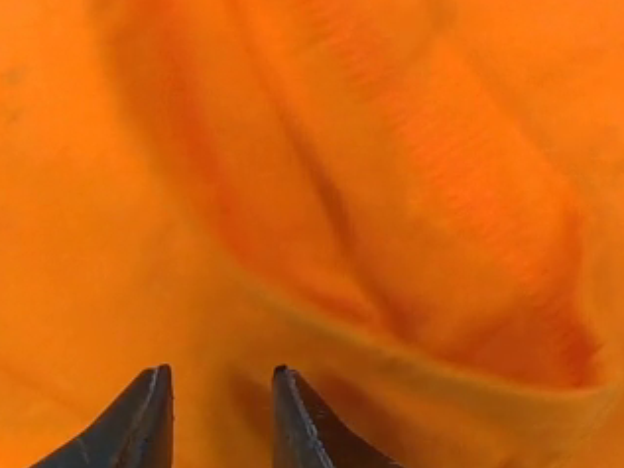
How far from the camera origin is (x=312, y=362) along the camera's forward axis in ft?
0.52

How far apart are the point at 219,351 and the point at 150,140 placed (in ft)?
0.15

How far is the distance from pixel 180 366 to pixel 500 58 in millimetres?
90

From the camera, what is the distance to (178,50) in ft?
0.54

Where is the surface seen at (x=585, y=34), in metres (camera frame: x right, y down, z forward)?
(0.048, -0.035, 0.147)

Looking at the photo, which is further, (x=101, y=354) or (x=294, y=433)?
(x=101, y=354)

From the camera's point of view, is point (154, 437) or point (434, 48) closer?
point (154, 437)

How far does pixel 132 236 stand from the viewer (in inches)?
6.61

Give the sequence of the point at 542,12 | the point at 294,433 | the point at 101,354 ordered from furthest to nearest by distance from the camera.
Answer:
the point at 101,354, the point at 542,12, the point at 294,433

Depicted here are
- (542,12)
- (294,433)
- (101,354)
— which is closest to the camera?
(294,433)

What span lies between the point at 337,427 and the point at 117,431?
0.102 feet

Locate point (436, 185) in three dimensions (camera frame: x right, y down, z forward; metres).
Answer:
(0.023, -0.009, 0.152)

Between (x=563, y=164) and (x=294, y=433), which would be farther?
(x=563, y=164)

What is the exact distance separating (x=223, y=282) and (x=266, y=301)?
1.1 cm

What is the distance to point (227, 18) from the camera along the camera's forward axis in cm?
16.1

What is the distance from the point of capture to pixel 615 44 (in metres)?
0.15

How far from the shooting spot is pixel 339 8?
152 millimetres

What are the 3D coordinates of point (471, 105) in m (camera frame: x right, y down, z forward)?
(0.029, -0.024, 0.152)

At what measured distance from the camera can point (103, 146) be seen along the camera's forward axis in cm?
16.7

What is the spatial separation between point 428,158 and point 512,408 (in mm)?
50

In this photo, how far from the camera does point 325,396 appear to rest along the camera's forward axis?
160mm

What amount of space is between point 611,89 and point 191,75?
0.08 m

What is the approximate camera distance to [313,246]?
0.517 ft
